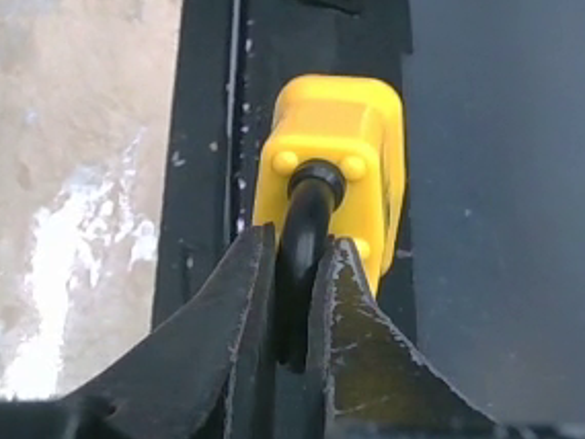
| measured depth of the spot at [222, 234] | 423 mm |
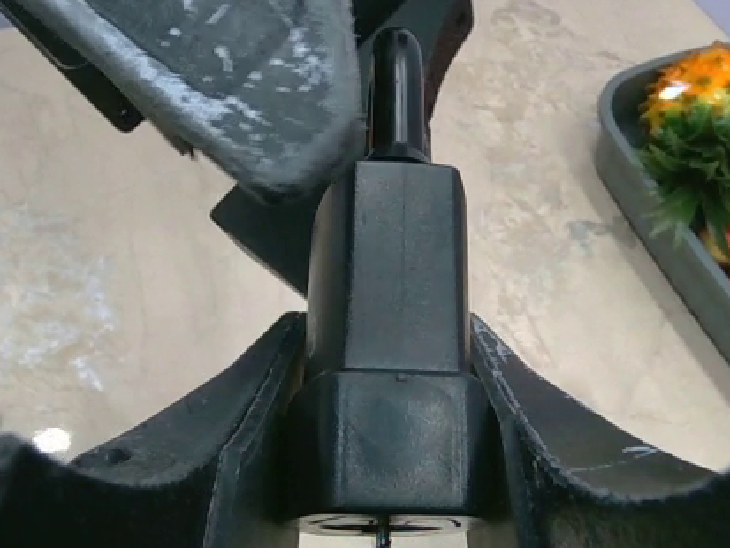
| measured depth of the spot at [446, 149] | 563 mm |
